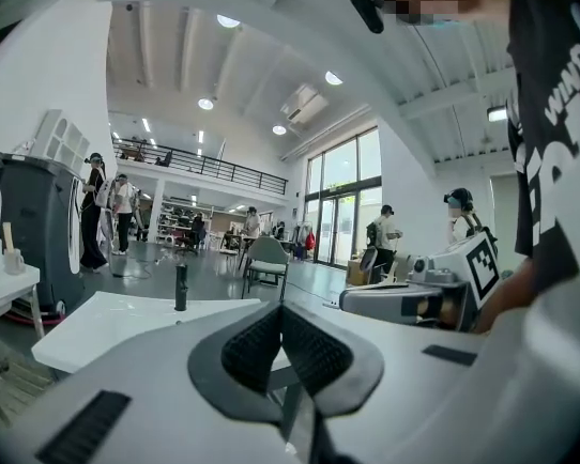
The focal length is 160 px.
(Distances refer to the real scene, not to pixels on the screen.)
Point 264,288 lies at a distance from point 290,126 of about 19.6 ft.
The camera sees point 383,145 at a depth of 11.5 ft.
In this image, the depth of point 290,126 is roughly 18.5 ft.
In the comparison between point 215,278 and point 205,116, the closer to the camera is point 215,278.
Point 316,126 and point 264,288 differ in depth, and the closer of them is point 264,288.
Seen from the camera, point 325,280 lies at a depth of 10.9 ft.
